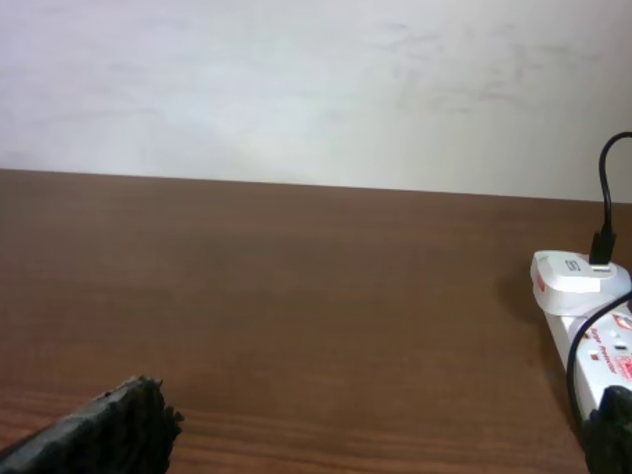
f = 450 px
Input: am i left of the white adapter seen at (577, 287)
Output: yes
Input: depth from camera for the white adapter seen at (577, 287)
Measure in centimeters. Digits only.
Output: 34.4
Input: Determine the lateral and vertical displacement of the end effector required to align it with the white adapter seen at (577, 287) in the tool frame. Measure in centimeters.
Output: right by 14.7, down by 10.5
